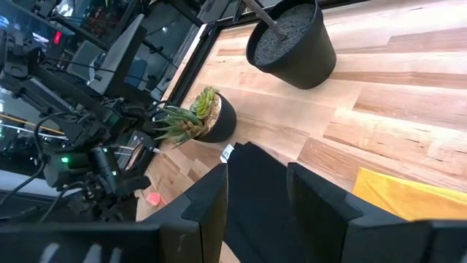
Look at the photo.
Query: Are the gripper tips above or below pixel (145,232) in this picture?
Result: Above.
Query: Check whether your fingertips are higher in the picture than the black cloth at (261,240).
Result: Yes.
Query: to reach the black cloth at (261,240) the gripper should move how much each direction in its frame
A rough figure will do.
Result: 2 cm to the right, then 19 cm down, then 15 cm forward.
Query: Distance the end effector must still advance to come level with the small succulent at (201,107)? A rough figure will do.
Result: 34 cm.
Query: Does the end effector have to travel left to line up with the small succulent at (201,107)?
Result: Yes.
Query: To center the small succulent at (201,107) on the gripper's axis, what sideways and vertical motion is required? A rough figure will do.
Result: 8 cm to the left, then 6 cm down.
